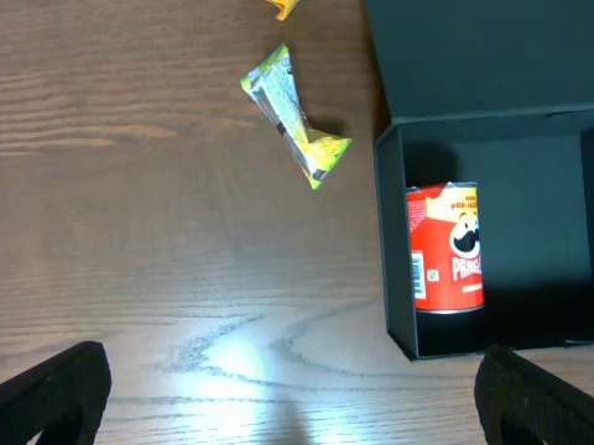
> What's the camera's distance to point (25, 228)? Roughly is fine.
38cm
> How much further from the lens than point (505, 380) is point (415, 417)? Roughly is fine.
30cm
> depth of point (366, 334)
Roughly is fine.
38cm
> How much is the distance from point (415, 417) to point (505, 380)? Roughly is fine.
34cm
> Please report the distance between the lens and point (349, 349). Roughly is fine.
38cm
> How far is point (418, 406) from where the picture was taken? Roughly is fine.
38cm
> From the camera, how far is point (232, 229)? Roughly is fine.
38cm
